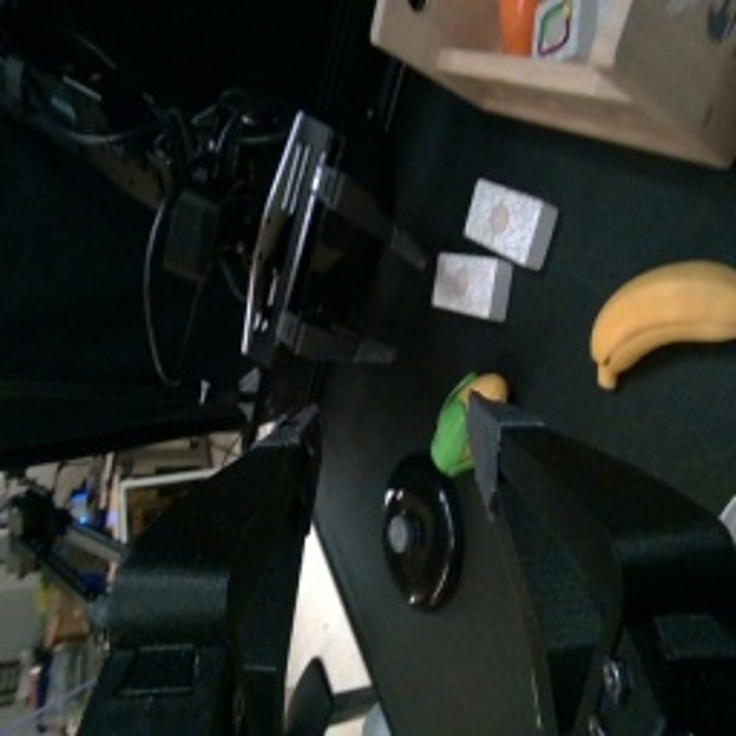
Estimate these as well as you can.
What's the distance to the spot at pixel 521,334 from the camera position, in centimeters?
approx. 38.5cm
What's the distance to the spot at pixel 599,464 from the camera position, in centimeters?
approx. 9.4cm
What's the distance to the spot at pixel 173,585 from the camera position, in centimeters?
approx. 7.1cm
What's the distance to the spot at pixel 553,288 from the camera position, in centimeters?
approx. 36.0cm
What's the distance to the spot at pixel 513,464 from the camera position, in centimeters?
approx. 11.1cm
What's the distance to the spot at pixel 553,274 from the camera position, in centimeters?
approx. 36.1cm
